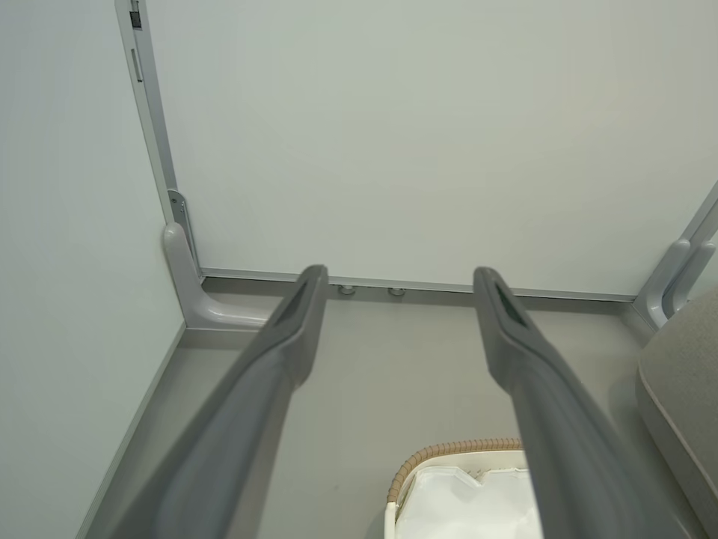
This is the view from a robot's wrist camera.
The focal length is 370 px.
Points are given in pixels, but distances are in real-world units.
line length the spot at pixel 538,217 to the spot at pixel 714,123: 13in.
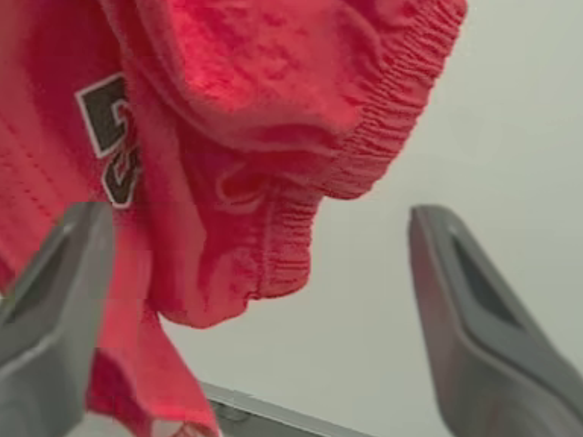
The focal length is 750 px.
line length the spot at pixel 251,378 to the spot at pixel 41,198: 27in.
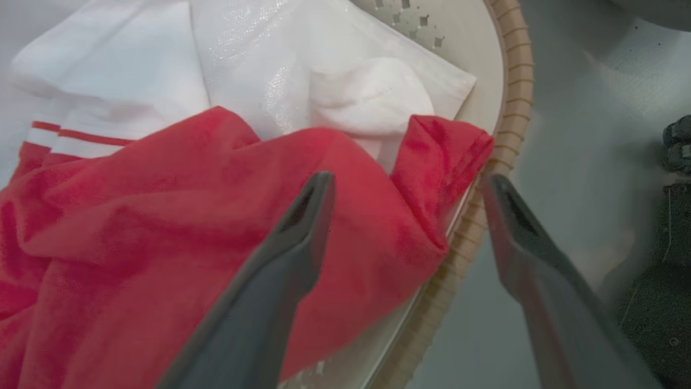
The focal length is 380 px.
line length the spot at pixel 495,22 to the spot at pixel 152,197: 6in.
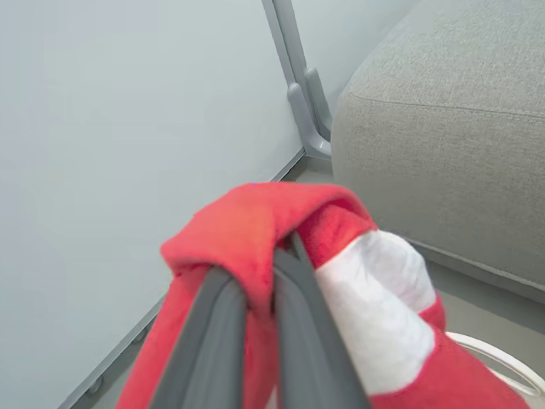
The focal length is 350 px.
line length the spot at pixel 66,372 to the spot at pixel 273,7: 30in.
